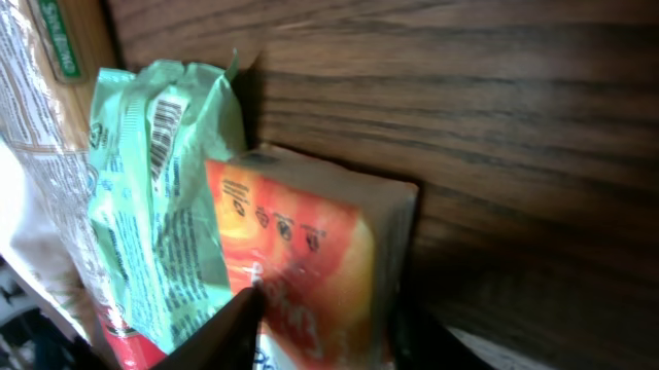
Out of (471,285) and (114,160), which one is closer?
(471,285)

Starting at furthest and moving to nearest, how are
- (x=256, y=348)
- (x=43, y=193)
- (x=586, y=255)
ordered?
1. (x=43, y=193)
2. (x=256, y=348)
3. (x=586, y=255)

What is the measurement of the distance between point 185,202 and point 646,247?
0.360 feet

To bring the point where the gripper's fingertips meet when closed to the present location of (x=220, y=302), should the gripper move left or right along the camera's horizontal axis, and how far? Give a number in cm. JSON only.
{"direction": "left", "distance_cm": 3.7}

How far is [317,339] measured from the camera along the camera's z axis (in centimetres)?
8.1

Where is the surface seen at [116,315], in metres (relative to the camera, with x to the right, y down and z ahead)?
(-0.110, 0.069, 0.174)

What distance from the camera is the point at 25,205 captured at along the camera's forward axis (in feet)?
0.733

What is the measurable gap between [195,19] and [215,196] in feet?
0.201

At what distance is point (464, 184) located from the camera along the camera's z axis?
0.076m

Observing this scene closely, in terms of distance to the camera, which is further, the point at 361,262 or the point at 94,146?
the point at 94,146

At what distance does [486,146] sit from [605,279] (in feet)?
0.115

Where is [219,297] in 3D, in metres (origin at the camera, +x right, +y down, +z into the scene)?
(-0.037, 0.039, 0.115)

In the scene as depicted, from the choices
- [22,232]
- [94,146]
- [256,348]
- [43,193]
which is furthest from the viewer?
[22,232]

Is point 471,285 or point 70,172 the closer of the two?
point 471,285

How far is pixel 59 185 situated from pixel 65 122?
0.030 metres

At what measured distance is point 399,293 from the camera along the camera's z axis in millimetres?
88

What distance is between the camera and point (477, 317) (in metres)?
0.086

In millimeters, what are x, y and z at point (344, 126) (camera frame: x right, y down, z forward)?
(5, -15, 90)

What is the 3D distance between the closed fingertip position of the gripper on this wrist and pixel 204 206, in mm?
47

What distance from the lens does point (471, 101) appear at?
0.228ft

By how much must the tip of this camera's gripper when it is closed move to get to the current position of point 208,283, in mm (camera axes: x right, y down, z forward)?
(-40, -1, 18)

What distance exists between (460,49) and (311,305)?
0.213ft

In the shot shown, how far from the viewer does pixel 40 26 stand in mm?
121

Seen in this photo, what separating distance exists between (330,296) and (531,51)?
63mm

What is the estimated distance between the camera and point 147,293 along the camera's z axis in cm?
11.9

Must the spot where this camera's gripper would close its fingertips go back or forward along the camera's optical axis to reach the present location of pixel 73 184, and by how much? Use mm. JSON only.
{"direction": "forward", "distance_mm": 47}

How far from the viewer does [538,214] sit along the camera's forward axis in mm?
69
